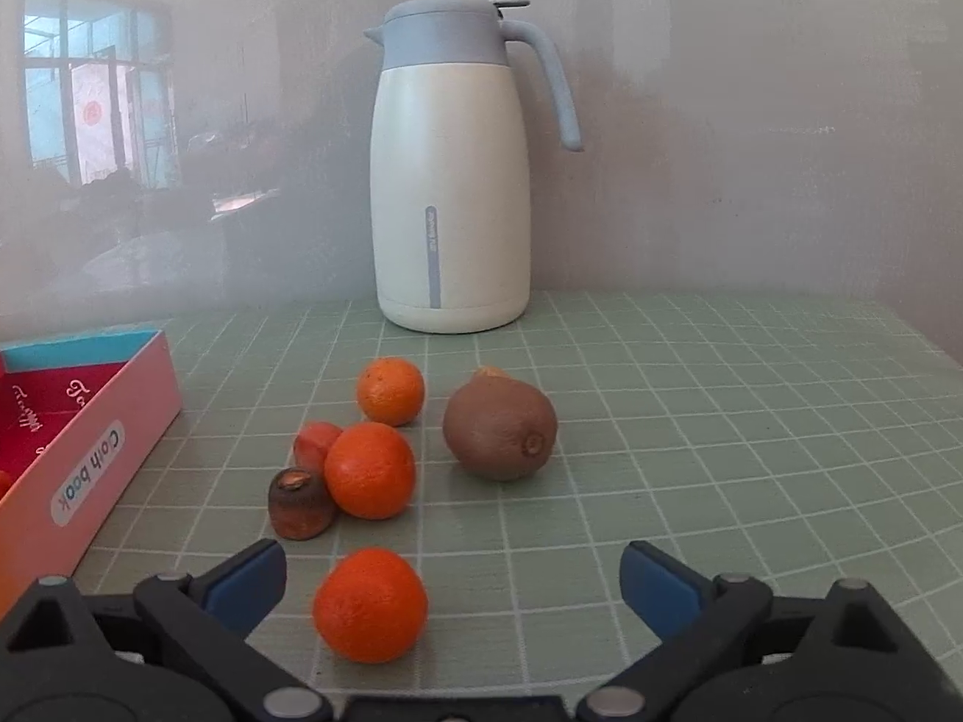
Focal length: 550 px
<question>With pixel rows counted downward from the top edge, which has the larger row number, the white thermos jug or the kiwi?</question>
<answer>the kiwi</answer>
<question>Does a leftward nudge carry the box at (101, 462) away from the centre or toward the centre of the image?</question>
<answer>away from the centre</answer>
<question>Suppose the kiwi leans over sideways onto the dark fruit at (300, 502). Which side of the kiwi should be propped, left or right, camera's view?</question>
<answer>left</answer>
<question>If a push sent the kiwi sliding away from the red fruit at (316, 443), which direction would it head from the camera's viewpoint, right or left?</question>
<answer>right</answer>
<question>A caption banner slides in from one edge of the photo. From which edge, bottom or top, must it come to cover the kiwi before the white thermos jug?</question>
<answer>bottom</answer>
